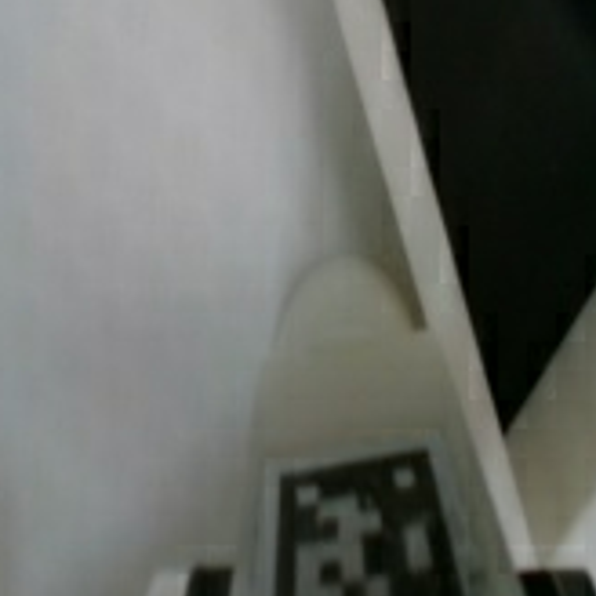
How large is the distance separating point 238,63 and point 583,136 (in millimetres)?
69

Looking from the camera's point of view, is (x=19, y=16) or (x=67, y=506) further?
(x=67, y=506)

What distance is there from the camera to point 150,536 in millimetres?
132

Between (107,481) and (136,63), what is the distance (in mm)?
53

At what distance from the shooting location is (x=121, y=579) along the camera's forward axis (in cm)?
13.5

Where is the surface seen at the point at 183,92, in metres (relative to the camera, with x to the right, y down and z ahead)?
(-0.022, -0.022, 0.112)

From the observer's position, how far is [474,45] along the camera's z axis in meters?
0.11

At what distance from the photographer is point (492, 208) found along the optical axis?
0.12 m

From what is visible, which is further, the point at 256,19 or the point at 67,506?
the point at 67,506

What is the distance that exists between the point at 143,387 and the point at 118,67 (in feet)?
0.12

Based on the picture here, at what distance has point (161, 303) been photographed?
12.1 cm

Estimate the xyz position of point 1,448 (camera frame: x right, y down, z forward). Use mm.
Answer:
(-65, 19, 130)

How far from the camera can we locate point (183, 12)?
108 millimetres

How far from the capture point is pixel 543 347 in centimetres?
12.3

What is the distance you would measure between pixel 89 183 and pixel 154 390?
0.090 ft

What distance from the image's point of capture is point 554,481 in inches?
4.49

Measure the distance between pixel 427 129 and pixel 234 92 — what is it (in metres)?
0.04

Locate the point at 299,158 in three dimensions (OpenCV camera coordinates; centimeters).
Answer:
(0.0, -1.5, 11.2)

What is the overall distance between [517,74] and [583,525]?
0.167 ft

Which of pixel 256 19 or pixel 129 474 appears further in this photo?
pixel 129 474

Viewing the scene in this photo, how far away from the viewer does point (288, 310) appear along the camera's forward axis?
11.6 centimetres
